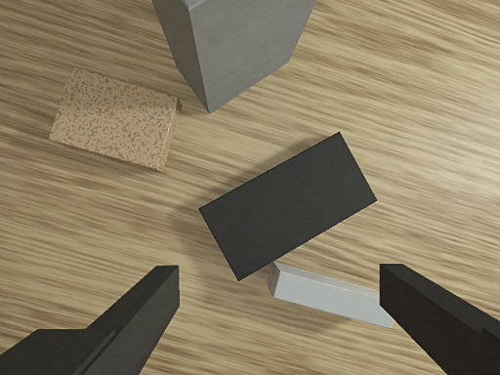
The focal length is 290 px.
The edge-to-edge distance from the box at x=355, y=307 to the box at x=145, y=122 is 127 mm.
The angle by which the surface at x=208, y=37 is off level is 90°.
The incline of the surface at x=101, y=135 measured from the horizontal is 0°.
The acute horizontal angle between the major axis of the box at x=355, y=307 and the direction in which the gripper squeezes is 17°.
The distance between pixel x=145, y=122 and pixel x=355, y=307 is 226 mm.
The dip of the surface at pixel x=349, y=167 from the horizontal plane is 0°.
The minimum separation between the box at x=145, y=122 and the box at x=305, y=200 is 46 mm.
